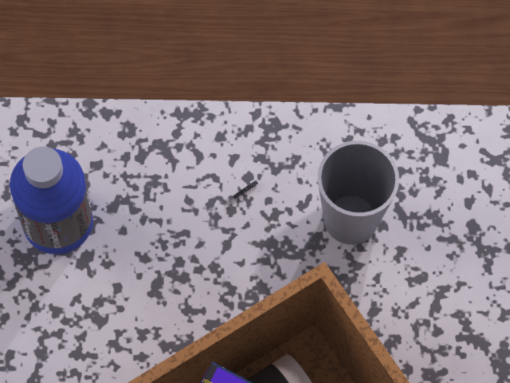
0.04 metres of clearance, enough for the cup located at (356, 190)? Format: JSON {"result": false}
